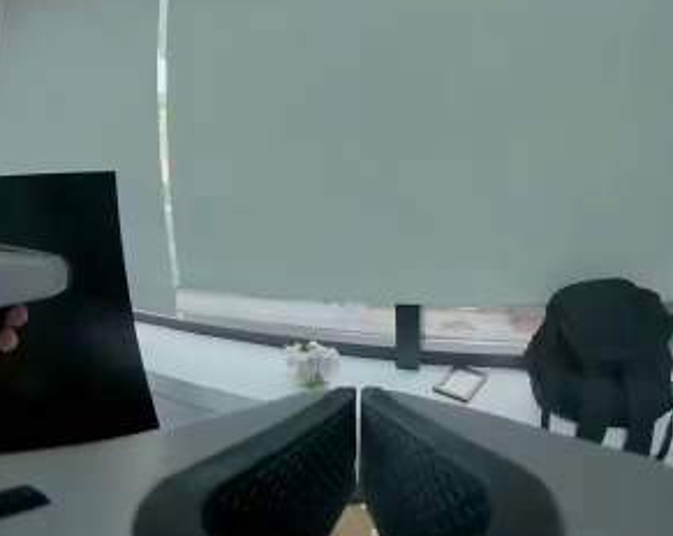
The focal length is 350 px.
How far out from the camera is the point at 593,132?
0.706m

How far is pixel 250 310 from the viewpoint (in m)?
1.352

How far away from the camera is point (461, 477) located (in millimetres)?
64

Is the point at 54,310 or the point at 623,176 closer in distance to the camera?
the point at 54,310

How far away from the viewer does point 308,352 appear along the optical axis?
1.059m

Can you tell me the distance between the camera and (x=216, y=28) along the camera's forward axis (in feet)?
3.082

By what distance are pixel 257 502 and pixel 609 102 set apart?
103.3 cm

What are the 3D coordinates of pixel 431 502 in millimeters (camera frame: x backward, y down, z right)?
(-72, 55, 21)

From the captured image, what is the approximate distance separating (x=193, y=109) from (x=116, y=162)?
43.8 cm

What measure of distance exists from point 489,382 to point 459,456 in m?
1.016

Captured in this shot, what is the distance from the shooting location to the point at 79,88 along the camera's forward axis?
3.972ft

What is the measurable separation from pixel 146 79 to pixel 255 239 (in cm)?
72.2

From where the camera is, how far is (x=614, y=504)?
0.046 metres

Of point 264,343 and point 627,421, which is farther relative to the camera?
point 264,343

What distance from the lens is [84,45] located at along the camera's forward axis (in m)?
1.153

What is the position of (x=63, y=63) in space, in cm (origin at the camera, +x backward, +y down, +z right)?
(-122.2, -88.5, -126.6)

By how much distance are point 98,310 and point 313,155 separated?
0.655 metres

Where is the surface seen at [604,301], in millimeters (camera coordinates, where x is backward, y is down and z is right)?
(-719, 97, 649)

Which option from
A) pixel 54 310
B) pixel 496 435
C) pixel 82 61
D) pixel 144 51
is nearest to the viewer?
pixel 496 435

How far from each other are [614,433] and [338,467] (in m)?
0.929

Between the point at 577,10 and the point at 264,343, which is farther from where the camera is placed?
the point at 264,343

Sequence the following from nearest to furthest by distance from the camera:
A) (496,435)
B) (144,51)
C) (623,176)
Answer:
(496,435)
(623,176)
(144,51)

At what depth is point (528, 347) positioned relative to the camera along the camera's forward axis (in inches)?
34.19
